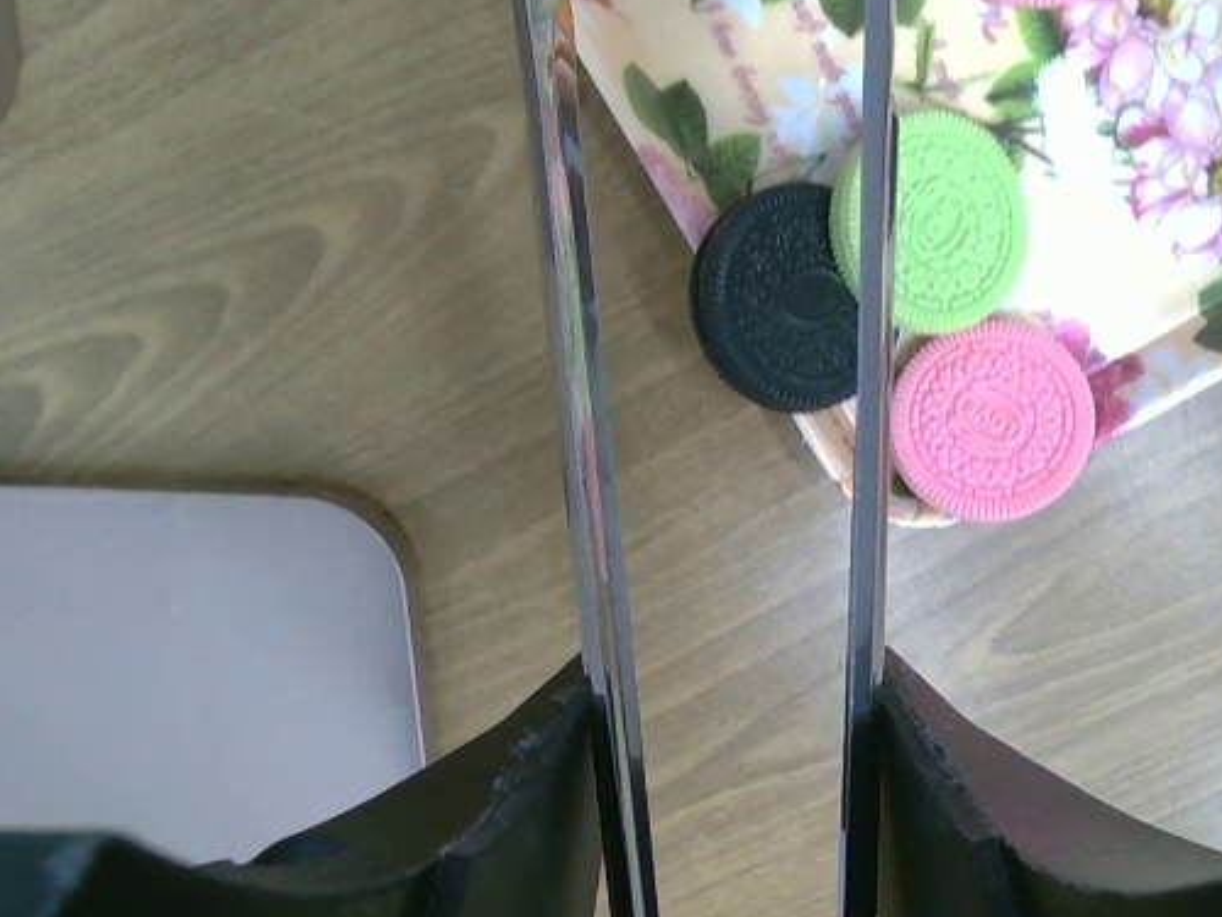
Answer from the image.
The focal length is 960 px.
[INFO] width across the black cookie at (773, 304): 3 centimetres.
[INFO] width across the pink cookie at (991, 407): 4 centimetres.
